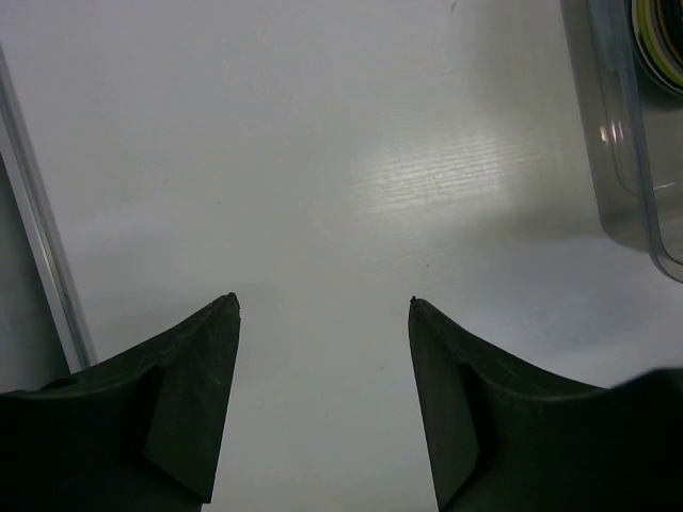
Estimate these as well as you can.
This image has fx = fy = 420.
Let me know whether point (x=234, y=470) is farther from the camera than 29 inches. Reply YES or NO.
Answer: NO
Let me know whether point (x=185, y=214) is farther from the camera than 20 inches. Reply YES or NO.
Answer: NO
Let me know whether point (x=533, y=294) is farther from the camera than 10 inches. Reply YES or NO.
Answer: YES
